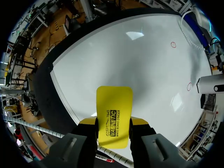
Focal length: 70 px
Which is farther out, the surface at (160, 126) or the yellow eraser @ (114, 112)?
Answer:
surface at (160, 126)
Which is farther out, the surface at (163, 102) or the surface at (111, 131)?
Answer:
surface at (163, 102)
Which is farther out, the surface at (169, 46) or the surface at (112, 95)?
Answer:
surface at (169, 46)
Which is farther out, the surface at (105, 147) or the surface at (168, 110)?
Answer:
surface at (168, 110)
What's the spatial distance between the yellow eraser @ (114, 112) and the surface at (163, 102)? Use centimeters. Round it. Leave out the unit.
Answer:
15
